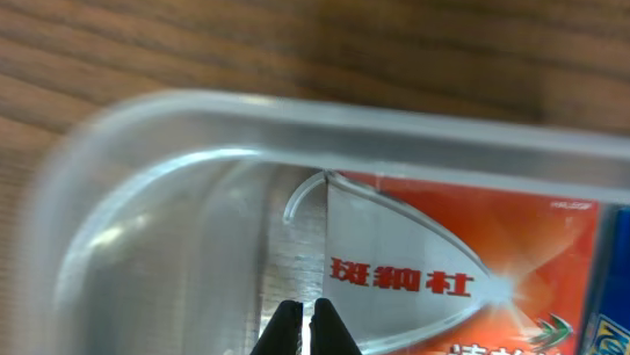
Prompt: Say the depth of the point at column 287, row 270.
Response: Roughly 13.9 cm.

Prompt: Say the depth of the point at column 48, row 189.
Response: Roughly 14.0 cm.

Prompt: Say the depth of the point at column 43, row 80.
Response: Roughly 13.5 cm.

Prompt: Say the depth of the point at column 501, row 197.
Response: Roughly 13.1 cm.

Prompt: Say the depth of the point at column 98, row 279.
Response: Roughly 14.4 cm.

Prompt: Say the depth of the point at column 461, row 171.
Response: Roughly 13.3 cm.

